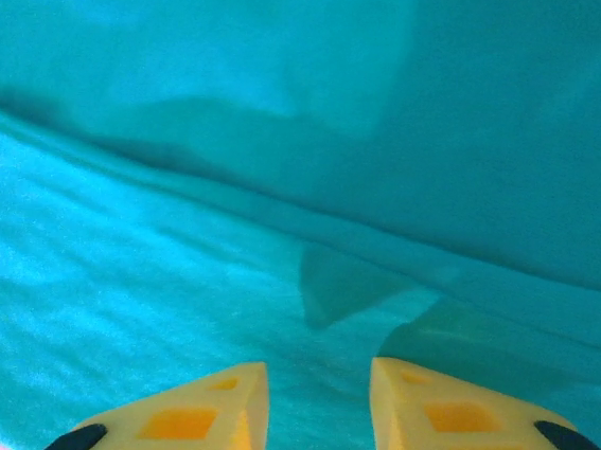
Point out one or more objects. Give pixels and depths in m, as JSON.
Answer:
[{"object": "long fold ridge", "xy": [324, 223], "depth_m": 0.088}]

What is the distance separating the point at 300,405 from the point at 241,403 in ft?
0.105

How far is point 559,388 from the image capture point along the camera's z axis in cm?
8.1

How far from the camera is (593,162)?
0.235 ft

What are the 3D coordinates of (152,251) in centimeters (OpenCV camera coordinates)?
(-3.7, 0.7, 10.4)

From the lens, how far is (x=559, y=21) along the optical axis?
0.069 m

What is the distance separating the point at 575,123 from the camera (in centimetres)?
7.1

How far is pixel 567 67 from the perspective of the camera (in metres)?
0.070

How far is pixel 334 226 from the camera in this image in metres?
0.087

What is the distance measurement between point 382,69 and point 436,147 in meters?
0.019

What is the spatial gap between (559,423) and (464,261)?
31 mm

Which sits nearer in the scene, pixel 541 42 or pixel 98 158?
pixel 541 42

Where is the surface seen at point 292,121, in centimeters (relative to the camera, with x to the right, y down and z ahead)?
(-0.2, -2.2, 8.7)

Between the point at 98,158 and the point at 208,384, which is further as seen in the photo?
the point at 98,158

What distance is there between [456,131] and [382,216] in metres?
0.022

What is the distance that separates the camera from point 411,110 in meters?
0.079

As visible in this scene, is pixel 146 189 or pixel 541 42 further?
pixel 146 189

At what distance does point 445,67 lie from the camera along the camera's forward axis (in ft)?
0.249
